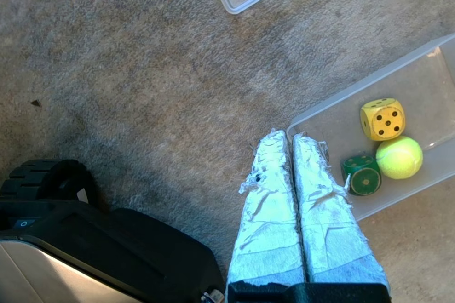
Input: If the black wheel located at <57, 180> were picked up and set down at the green die located at <360, 166>, which way would it have moved across the image: left or right?
Output: right
Input: Given that the black wheel located at <57, 180> won't move, must the yellow die located at <383, 111> go left or right to reach it?
Output: left
Input: Relative to the box located at <440, 79>, is the green die located at <360, 166> on the left or the right in the image?
Output: left
